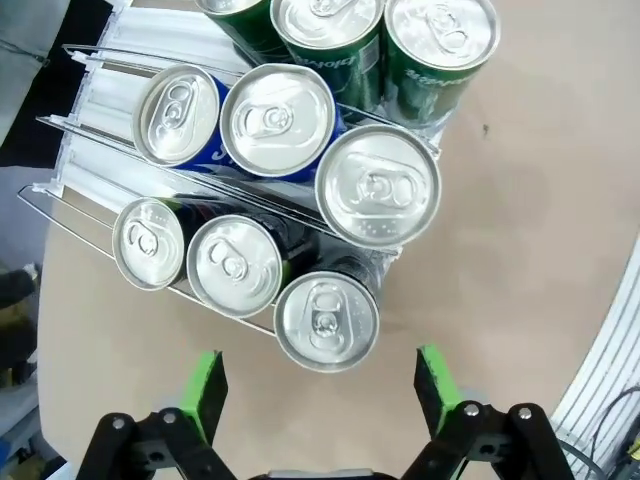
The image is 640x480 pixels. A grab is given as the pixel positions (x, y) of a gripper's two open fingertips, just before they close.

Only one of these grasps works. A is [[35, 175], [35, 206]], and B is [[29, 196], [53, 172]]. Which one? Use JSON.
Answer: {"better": "A", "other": "slips"}

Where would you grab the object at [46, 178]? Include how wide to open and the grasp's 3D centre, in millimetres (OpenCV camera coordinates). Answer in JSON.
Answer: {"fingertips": [[36, 178], [36, 202]], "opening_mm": 29, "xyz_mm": [-341, -62, 330]}

